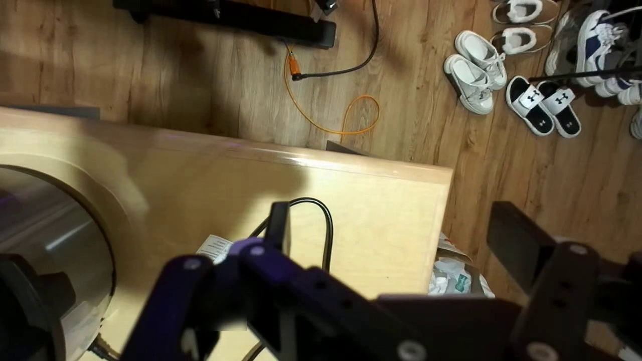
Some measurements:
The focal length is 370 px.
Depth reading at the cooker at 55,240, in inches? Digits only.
16.1

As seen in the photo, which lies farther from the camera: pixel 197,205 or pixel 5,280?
pixel 197,205

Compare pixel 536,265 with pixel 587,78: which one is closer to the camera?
pixel 536,265

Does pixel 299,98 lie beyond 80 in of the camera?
Nope

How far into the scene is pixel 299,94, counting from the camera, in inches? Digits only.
50.6

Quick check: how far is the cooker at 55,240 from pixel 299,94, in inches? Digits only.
38.5

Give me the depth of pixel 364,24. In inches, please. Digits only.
50.4

